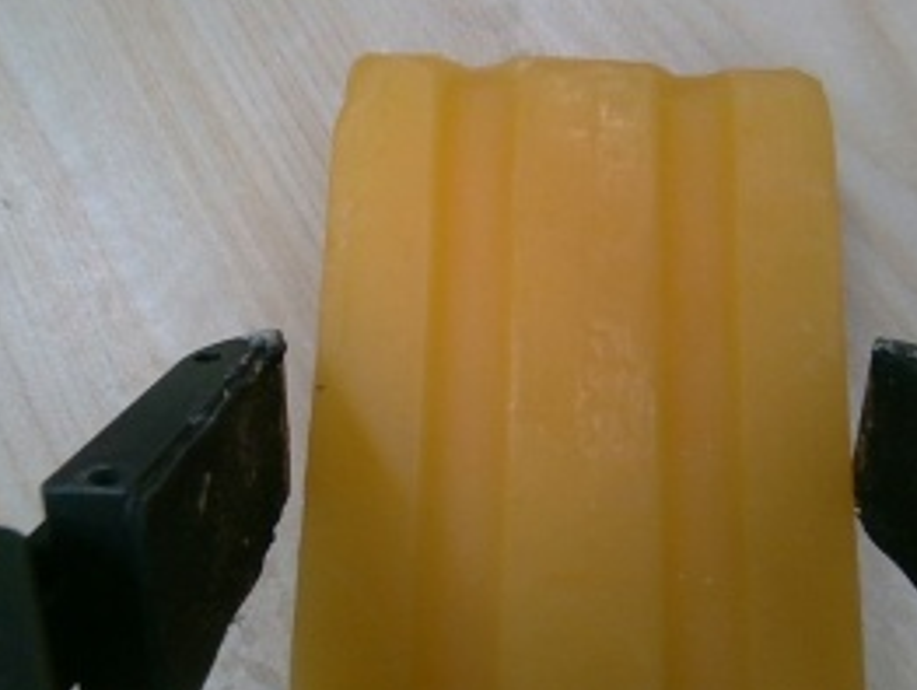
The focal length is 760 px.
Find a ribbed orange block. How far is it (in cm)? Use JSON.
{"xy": [579, 408], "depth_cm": 10.1}
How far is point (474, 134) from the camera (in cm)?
10.9
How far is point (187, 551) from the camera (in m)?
0.07
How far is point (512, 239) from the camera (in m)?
0.11
